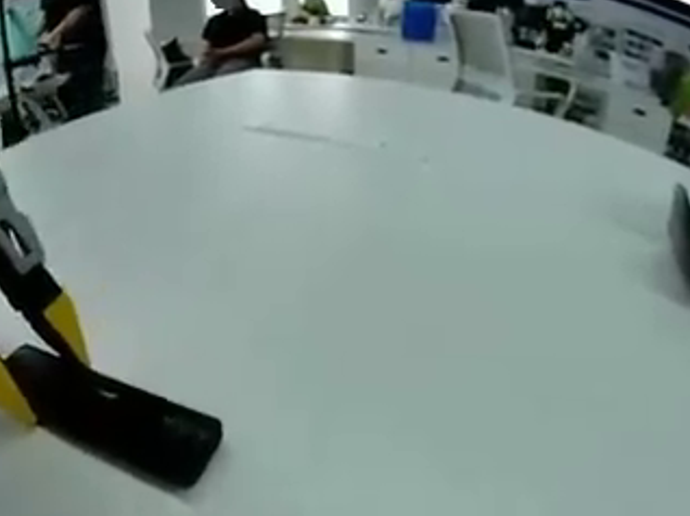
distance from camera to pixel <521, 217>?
446 mm.

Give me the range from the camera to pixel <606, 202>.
521 mm.

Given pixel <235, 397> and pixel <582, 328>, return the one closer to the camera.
Pixel <235, 397>.

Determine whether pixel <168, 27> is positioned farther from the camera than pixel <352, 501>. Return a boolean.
True

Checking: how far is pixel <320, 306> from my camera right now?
301 mm.

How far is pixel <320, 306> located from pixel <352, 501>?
143 mm.

